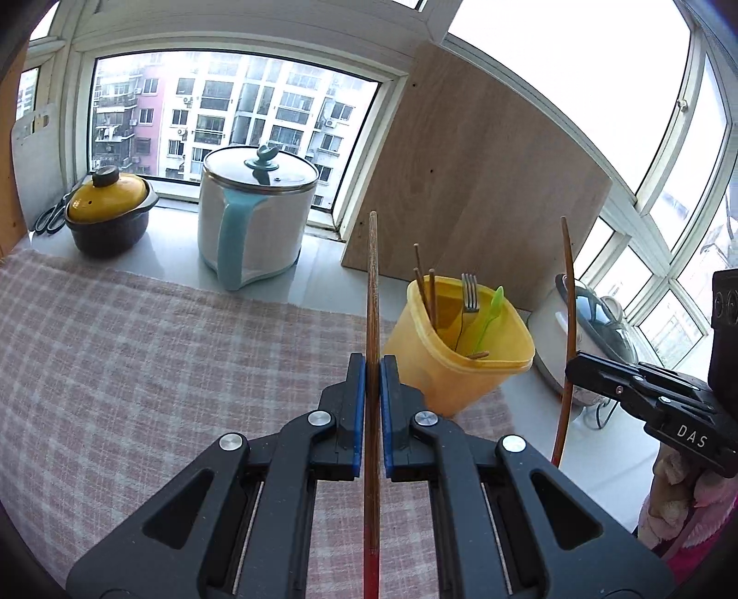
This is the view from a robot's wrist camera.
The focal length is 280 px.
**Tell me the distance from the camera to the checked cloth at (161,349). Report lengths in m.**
About 0.255 m.

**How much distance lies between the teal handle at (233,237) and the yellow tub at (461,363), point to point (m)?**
Looks like 0.262 m.

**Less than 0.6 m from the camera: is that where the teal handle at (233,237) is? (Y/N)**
Y

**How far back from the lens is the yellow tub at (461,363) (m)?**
Roughly 0.217 m from the viewpoint.

